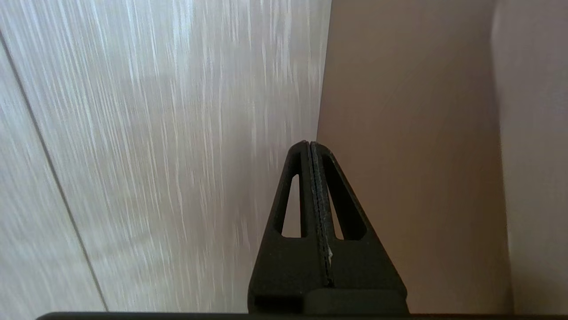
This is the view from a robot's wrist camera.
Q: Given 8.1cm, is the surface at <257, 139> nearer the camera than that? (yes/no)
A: no
